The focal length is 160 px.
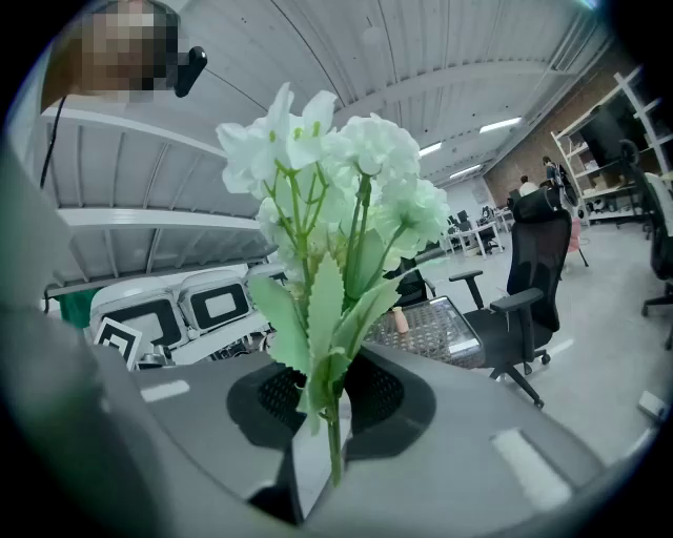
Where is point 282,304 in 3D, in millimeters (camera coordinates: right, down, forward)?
(-28, 20, 77)

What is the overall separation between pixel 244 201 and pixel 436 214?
1.411m

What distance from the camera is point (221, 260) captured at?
0.991 meters

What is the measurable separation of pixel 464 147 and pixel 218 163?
4936 millimetres

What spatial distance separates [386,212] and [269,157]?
73 mm

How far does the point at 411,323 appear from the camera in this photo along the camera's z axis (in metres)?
0.827

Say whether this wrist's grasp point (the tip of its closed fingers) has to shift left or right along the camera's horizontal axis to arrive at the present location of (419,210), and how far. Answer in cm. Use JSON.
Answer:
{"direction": "right", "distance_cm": 5.6}

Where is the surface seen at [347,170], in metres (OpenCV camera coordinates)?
(0.005, -0.051, 0.078)

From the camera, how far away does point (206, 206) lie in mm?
950

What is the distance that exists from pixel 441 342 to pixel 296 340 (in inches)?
28.25

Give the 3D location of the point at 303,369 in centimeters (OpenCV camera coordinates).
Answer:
(-1.7, 5.2, 7.0)

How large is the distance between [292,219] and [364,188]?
4.2cm

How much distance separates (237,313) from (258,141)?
0.730 metres

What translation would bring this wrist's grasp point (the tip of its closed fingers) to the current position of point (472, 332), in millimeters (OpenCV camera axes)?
(541, 216, 385)

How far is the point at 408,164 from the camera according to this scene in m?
0.077

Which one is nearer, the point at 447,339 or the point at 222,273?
the point at 447,339

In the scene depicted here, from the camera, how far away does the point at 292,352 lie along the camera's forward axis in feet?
0.234

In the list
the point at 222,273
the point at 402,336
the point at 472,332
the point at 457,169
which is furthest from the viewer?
the point at 457,169

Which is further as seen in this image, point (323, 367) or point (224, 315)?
point (224, 315)

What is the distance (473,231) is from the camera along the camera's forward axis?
2.784 meters

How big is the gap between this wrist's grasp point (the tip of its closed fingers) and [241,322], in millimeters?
582

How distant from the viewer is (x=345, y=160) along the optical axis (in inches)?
2.97

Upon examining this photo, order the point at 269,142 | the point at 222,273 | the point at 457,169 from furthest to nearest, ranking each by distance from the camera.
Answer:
1. the point at 457,169
2. the point at 222,273
3. the point at 269,142

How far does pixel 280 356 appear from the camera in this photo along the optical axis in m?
0.070

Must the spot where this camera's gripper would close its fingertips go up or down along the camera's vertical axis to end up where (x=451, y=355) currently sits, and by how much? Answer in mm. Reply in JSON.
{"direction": "down", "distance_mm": 275}

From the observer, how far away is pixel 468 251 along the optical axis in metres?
3.432

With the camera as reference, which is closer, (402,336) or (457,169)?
(402,336)
